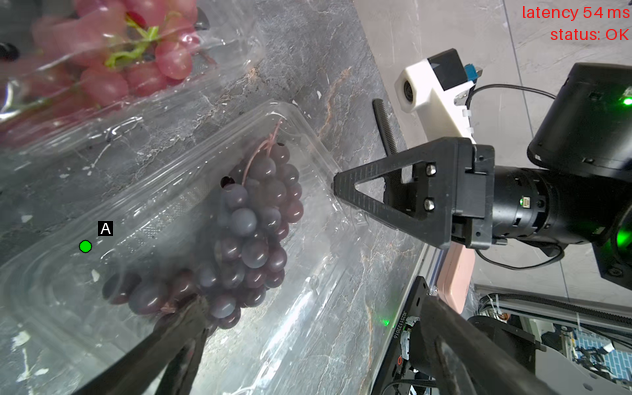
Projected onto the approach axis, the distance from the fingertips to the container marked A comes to 44 millimeters.
